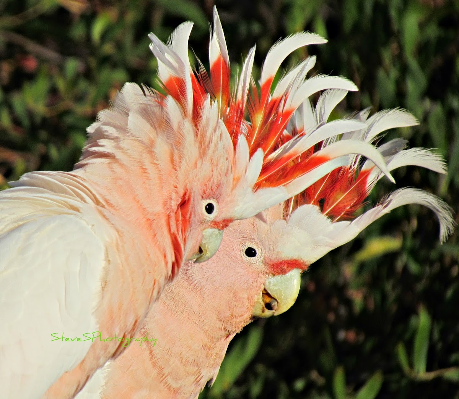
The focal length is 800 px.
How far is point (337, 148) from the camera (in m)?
0.315
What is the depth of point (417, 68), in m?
0.433
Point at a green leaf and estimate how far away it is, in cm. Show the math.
Pixel: (238, 359)
Edge pixels: (213, 395), (261, 327)
Size in pixels = √((261 − 213)² + (395 − 327)²) = 83 px
Real size ≈ 4.8 cm
Depth = focal length × real size / size in pixels = 800 × 4.8 / 83 = 46.3 cm
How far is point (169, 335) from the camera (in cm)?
32.8
